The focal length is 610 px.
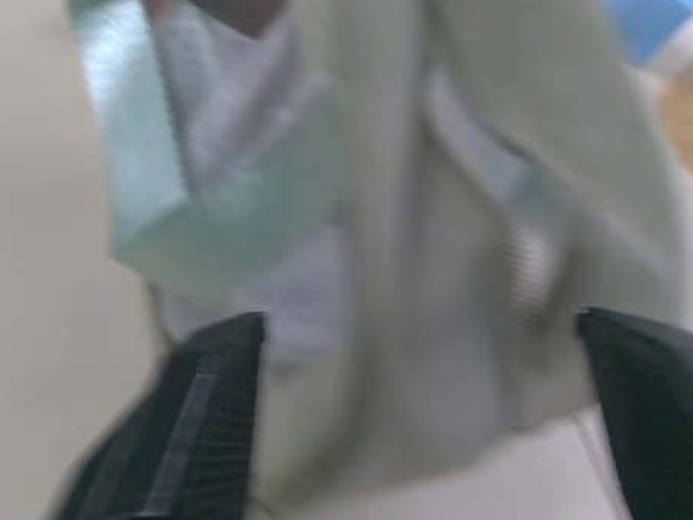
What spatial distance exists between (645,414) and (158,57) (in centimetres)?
16.6

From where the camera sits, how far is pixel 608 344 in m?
0.091

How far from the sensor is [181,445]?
6.3cm

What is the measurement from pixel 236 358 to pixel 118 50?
0.473ft

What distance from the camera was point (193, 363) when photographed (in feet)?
0.250

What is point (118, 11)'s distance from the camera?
192 millimetres

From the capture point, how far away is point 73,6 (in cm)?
19.6

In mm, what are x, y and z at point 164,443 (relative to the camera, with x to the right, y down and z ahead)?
(-19, 19, 63)

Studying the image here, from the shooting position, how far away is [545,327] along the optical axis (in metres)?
0.116

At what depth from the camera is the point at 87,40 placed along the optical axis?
0.640ft

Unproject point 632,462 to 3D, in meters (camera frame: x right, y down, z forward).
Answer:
(0.039, 0.028, 0.081)

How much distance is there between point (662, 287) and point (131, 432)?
0.093 m

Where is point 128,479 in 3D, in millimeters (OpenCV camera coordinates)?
(-22, 22, 60)

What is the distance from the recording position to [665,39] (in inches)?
15.95

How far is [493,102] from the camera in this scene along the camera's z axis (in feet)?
0.391

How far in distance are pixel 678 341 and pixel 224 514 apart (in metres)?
0.061
